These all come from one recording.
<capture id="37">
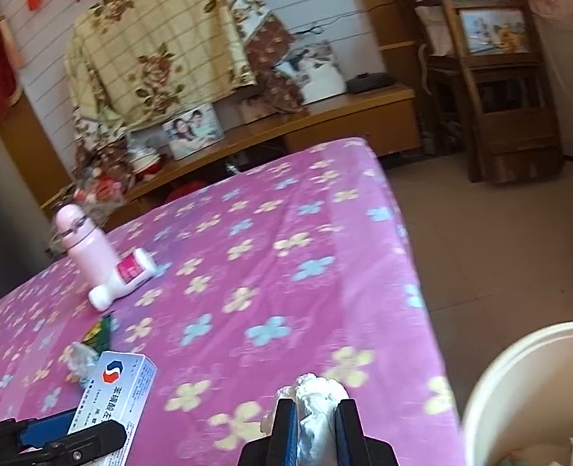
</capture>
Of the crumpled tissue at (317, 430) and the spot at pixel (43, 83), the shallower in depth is the crumpled tissue at (317, 430).
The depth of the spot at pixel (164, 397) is 29.7 centimeters.
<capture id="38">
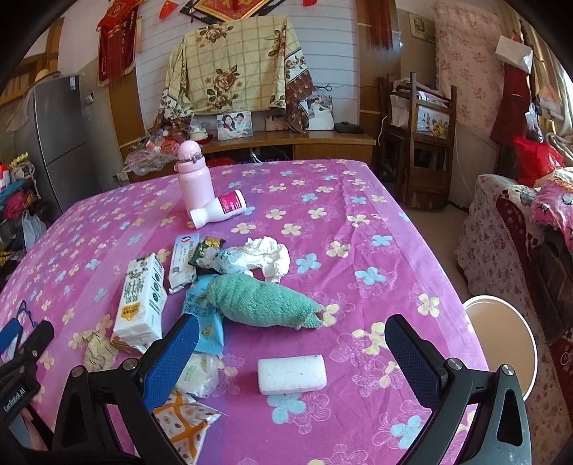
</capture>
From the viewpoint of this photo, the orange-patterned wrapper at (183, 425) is 12.8 centimeters away.
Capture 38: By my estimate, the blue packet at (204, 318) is 23.4 centimeters from the camera.
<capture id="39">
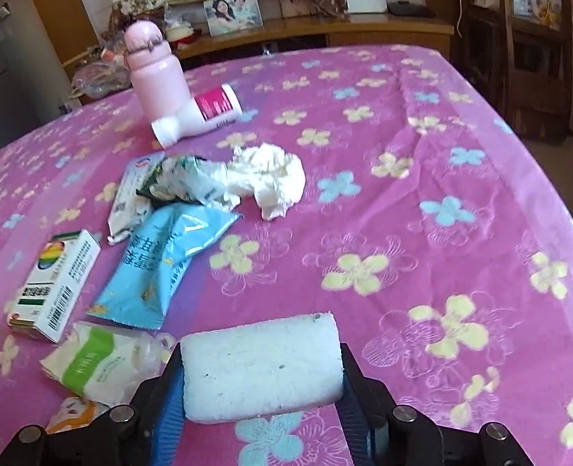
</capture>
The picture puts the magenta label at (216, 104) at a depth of 36.4 centimeters.
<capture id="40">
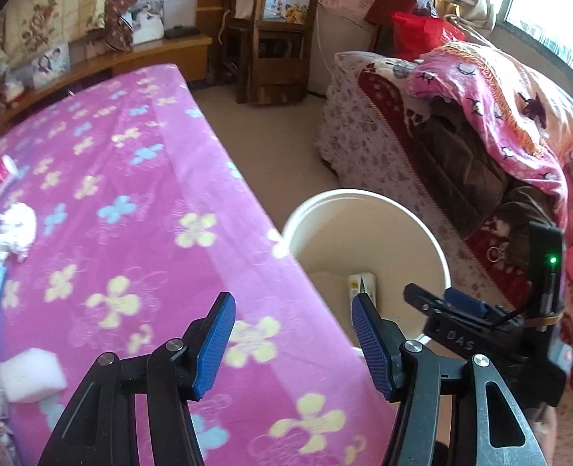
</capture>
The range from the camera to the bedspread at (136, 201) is 21.4 centimeters.
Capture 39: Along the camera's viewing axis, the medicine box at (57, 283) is 20.8 centimeters out.
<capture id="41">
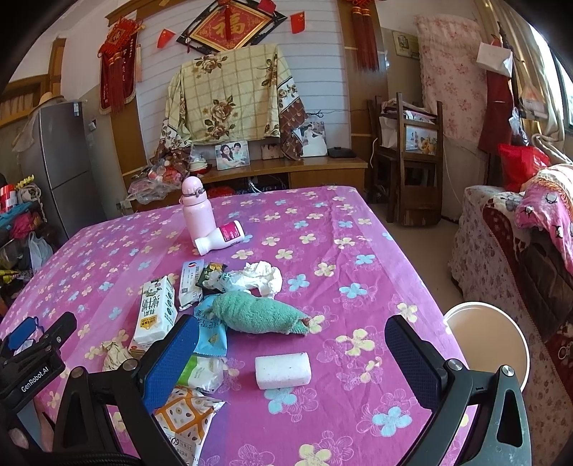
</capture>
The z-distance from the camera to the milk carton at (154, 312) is 24.6 centimeters.
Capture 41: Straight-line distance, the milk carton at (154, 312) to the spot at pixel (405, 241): 135.6 centimeters.
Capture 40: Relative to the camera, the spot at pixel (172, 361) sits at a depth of 6.4 centimeters.
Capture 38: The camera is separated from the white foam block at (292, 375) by 16.4 centimeters.
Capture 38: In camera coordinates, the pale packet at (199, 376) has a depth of 17.7 centimeters.
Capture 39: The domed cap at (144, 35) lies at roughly 31.5 centimeters from the camera.
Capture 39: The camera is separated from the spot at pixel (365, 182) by 26.9 centimeters.
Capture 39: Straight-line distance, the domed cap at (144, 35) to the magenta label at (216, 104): 13.3 centimeters.
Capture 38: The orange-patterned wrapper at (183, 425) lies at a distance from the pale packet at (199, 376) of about 5.6 centimeters.
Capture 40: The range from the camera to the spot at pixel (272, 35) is 100.3 centimeters.
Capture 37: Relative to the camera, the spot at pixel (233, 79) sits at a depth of 140.5 centimeters.
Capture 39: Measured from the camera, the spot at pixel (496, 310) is 16.5 centimeters away.
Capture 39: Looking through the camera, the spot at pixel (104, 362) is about 15.7 centimeters away.
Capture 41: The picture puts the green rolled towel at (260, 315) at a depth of 25.1 centimeters.
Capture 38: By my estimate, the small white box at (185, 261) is 31.2 centimeters from the camera.
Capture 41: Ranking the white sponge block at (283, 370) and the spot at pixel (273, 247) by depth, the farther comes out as the spot at pixel (273, 247).
